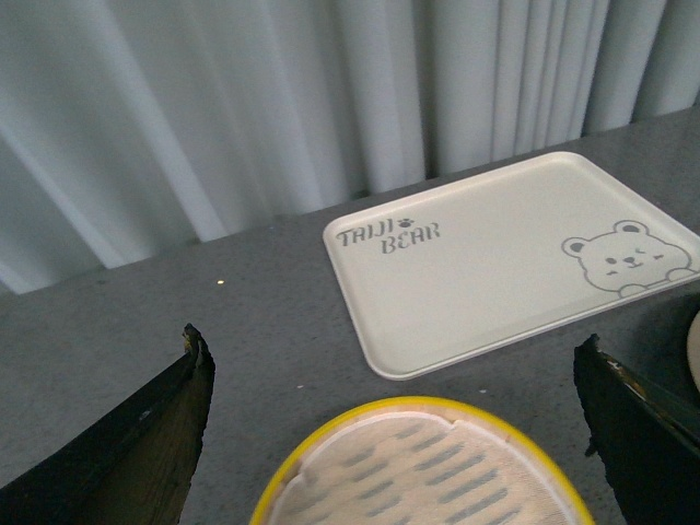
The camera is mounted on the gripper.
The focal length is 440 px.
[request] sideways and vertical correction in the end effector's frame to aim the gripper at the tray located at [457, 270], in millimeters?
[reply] It's 119mm to the right and 189mm down in the gripper's frame.
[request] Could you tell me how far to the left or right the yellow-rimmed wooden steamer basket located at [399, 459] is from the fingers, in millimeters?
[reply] Maybe 30mm to the right.
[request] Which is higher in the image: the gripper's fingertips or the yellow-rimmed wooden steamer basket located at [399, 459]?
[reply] In the image, the gripper's fingertips appear higher than the yellow-rimmed wooden steamer basket located at [399, 459].
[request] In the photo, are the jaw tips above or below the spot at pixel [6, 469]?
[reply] In the photo, the jaw tips are above the spot at pixel [6, 469].
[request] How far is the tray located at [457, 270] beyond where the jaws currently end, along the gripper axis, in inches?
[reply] 14.4in or so.
